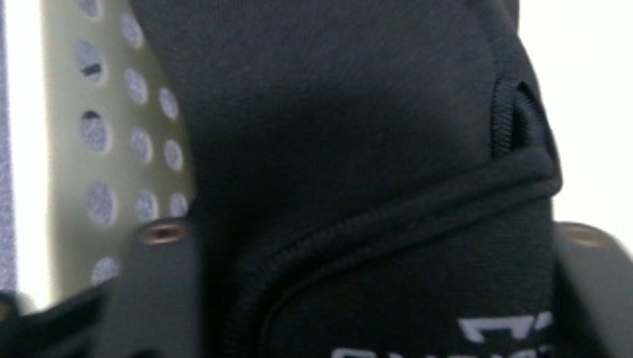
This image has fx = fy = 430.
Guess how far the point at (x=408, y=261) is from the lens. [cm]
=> 6.5 centimetres
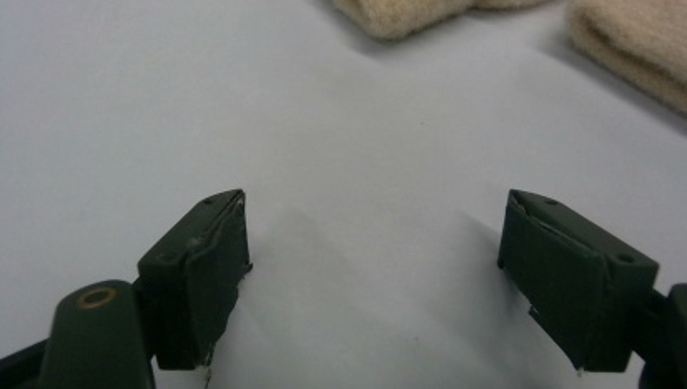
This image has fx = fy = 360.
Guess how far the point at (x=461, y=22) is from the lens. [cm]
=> 15.6 centimetres
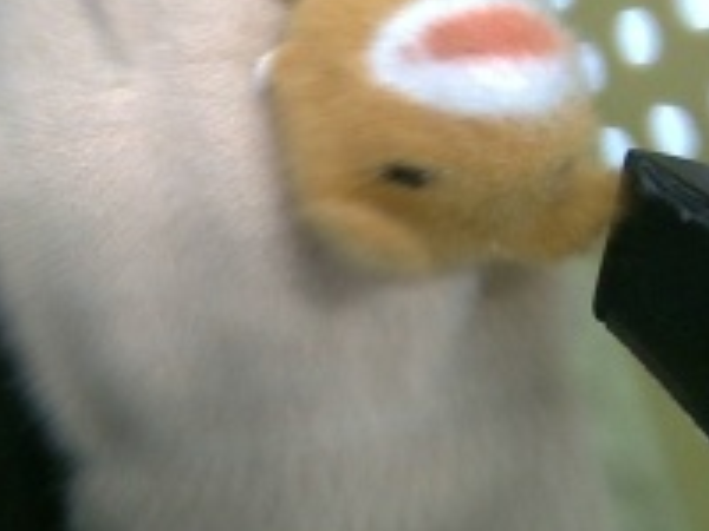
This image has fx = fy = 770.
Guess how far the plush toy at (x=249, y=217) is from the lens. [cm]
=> 9.7 centimetres
